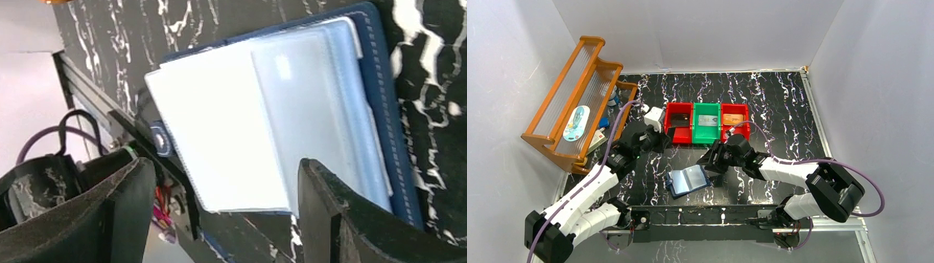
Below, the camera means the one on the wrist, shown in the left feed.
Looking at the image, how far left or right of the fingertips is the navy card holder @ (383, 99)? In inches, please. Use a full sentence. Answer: To be in line with the navy card holder @ (383, 99), the fingertips should slide 2.4 inches to the right.
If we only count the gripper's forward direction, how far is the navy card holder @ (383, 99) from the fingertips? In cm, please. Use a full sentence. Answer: For the fingertips to be even with the navy card holder @ (383, 99), the arm must advance 3.1 centimetres.
